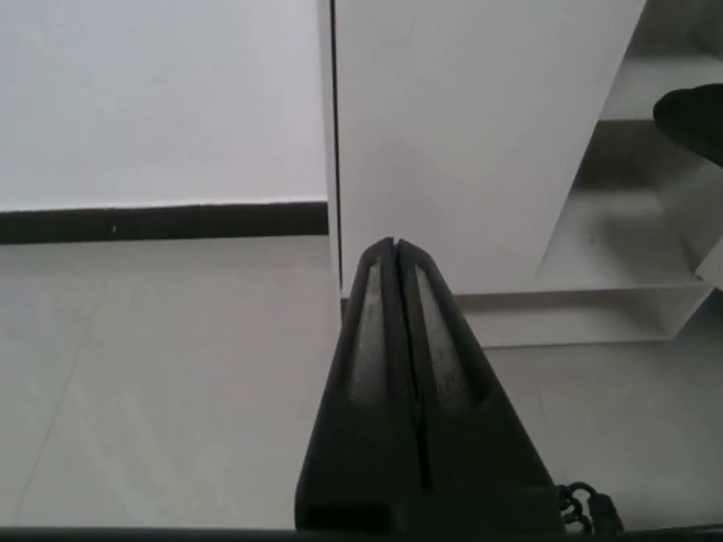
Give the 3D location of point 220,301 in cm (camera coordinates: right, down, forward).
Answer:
(-20.2, 4.4, 68.6)

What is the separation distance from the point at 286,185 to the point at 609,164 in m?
0.468

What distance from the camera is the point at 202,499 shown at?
0.515 metres

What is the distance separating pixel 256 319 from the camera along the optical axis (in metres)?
0.669

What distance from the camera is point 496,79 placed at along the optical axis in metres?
0.379

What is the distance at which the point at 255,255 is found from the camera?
74.0 cm

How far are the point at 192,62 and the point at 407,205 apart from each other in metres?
0.339

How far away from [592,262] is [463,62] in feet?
1.104

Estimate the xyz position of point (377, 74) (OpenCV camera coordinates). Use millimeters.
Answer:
(11, -148, 367)

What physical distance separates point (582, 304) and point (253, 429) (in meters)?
0.472

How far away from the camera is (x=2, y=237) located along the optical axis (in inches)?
28.56

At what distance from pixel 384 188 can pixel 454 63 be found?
122 millimetres

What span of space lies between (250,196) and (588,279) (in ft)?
1.559

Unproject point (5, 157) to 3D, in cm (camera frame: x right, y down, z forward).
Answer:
(-49.1, -15.7, 65.1)

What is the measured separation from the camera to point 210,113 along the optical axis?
63.3 centimetres

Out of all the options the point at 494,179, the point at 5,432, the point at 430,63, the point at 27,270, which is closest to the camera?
the point at 430,63

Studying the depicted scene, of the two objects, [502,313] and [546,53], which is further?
[502,313]

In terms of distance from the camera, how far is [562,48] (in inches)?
14.39

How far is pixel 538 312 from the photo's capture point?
0.673m

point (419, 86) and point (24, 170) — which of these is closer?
point (419, 86)

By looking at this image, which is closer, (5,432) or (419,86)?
(419,86)

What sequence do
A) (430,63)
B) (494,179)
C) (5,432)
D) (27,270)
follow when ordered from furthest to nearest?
1. (27,270)
2. (5,432)
3. (494,179)
4. (430,63)

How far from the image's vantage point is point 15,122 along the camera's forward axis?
620mm
